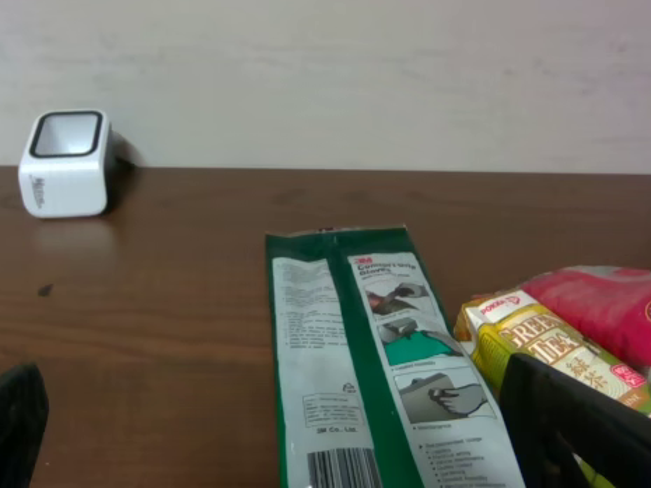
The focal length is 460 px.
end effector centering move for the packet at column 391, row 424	7 cm right, 14 cm down
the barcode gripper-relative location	4 cm right, 14 cm down, 9 cm forward
